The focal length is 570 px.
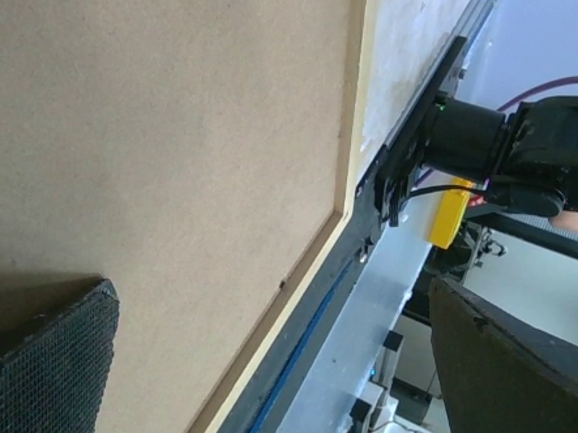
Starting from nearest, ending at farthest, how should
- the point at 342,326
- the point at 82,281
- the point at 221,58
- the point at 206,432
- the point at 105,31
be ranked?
the point at 105,31, the point at 82,281, the point at 221,58, the point at 206,432, the point at 342,326

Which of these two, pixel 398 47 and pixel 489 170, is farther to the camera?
pixel 489 170

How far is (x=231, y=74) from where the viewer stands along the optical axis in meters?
0.18

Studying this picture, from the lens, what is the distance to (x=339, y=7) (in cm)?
23.7

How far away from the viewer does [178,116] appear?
158 mm

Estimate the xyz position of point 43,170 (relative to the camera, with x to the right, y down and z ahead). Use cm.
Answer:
(-5.3, -1.0, 12.1)

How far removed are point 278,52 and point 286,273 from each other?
0.13 m

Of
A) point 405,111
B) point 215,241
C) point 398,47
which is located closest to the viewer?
point 215,241

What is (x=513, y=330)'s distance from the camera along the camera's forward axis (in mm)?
106

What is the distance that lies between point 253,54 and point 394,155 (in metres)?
0.27

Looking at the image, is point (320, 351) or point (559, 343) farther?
point (320, 351)

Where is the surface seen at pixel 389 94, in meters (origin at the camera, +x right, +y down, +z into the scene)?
(0.067, -0.081, 0.379)

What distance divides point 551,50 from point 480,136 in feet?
1.18

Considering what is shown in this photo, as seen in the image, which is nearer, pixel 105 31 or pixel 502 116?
pixel 105 31

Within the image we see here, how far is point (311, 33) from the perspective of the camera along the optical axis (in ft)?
0.72

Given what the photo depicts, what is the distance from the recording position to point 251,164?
213 mm

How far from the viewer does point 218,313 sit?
9.29 inches

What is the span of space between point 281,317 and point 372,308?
1.194ft

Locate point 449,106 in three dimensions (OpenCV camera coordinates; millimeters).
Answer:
(133, -92, 474)

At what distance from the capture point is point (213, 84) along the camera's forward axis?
16.8 cm

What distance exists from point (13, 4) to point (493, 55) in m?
0.77

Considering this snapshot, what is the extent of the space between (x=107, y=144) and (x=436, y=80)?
40.2 cm

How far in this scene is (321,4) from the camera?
0.721 feet
